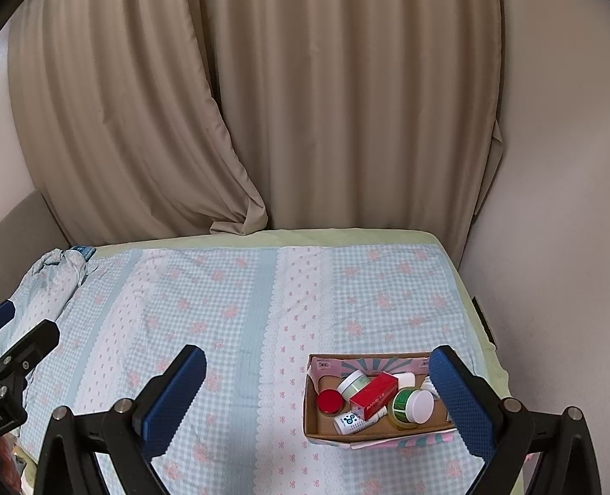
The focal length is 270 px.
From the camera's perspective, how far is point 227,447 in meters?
0.433

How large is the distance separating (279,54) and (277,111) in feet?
0.653

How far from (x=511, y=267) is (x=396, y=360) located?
57.2 cm

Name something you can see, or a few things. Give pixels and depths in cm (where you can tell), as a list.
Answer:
- bed (229, 306): 75.3 cm
- white tube (350, 422): 43.6 cm
- wall (574, 237)
- small cardboard box (311, 409): 45.4 cm
- red-lidded jar (330, 401): 48.3 cm
- white lid (412, 405): 41.0 cm

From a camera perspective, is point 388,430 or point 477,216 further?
point 477,216

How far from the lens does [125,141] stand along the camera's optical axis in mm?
823

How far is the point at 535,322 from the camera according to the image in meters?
0.547

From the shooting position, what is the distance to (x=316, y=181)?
3.173 ft

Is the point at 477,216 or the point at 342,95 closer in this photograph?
the point at 342,95

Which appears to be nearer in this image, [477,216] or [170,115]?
[170,115]

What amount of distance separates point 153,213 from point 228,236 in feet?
1.253

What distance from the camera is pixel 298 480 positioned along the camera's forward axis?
375 mm

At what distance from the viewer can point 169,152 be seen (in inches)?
33.14

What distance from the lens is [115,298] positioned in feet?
2.594

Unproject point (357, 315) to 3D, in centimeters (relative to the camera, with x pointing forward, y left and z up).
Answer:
(69.7, -14.4, -18.7)

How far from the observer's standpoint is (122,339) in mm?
652

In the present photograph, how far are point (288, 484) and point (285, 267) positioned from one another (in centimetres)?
63.7

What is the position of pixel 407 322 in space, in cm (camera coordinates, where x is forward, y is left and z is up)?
(66.3, -28.2, -20.2)
